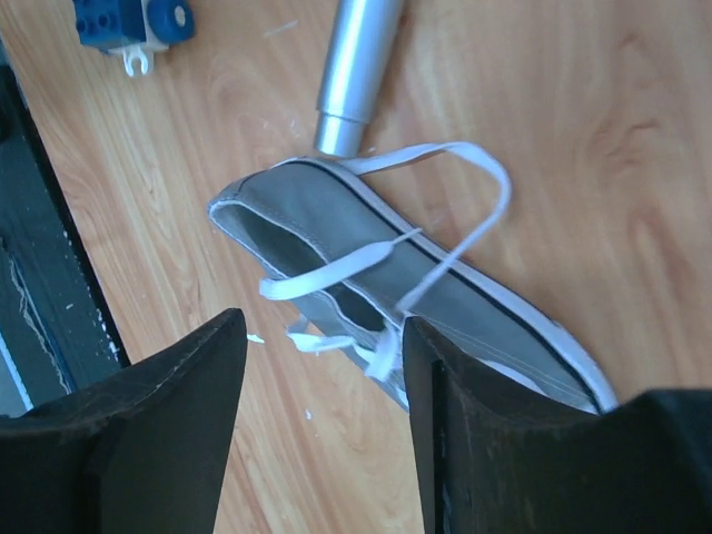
Depth of pixel (686, 312) from the viewer (mm)? 242 millimetres
Which of the two, pixel (508, 329) or pixel (140, 130), is further from the camera? pixel (140, 130)
Tell me the distance from the viewpoint to pixel (340, 257). Use mm. 236 millimetres
